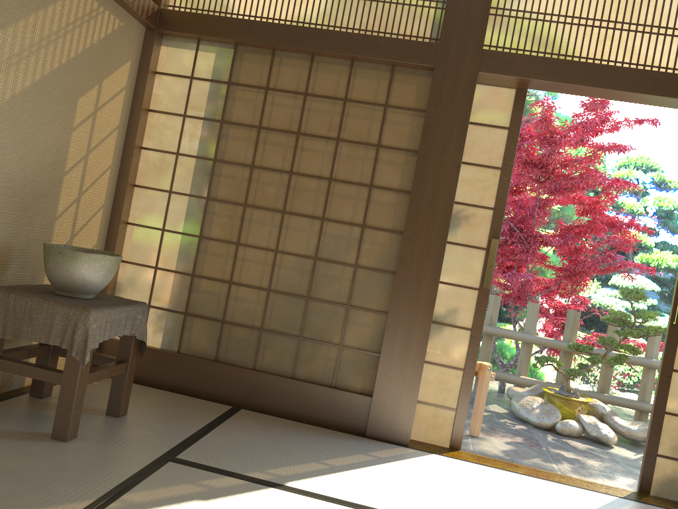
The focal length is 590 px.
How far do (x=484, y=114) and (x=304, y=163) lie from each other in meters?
1.15

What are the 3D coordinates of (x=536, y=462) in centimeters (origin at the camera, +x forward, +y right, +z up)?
(397, 134, -140)

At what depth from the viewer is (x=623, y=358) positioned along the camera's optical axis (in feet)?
17.2

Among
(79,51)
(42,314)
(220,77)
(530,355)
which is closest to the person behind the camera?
(42,314)

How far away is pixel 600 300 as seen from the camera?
9.31 m

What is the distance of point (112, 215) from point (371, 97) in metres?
1.80

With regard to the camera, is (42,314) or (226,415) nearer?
(42,314)

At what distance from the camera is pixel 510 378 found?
5920 millimetres

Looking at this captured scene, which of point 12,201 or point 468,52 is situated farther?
point 468,52

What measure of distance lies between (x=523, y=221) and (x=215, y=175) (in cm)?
406

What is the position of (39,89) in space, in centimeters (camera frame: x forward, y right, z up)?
(292, -149, 82)

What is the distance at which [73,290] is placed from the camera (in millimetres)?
2738

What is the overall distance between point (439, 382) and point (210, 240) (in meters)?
1.69

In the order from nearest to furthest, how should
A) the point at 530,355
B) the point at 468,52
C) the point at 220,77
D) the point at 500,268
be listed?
the point at 468,52 < the point at 220,77 < the point at 530,355 < the point at 500,268

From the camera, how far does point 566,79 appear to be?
336 centimetres

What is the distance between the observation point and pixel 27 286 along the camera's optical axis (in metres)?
2.84

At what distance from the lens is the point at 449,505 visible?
8.70 ft

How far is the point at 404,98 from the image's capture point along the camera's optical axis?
3584 millimetres

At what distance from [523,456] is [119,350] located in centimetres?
277

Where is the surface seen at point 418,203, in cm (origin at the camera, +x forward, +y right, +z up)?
(346, 47, 30)

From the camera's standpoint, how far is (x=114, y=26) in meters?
3.43

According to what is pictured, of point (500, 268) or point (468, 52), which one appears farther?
point (500, 268)

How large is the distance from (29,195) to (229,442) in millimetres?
1609
